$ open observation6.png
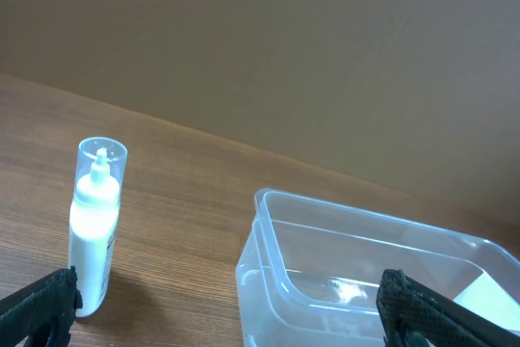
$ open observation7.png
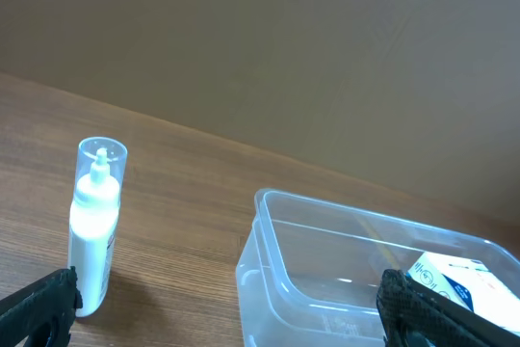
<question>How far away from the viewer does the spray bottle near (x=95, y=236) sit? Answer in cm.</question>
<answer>Roughly 19.7 cm</answer>
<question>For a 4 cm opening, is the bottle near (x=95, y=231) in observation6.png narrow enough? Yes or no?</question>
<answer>Yes</answer>
